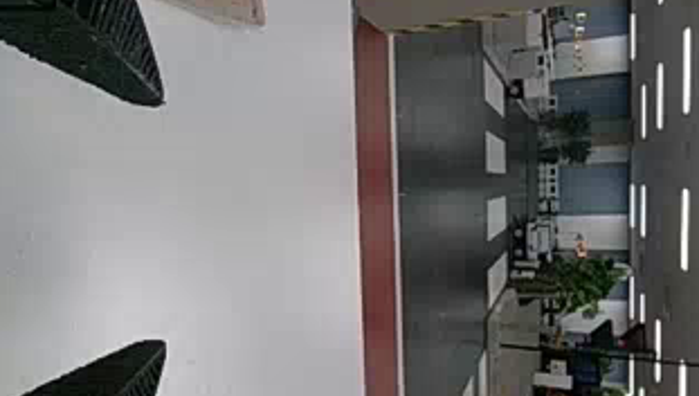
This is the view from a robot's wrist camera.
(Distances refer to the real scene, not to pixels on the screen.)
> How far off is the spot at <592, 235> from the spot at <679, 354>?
4.07 metres
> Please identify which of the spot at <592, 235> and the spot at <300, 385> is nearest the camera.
The spot at <300, 385>
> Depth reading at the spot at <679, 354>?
7.66 metres
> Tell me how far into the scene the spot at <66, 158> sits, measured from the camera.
0.26 metres
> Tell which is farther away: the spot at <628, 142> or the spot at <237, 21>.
The spot at <628, 142>
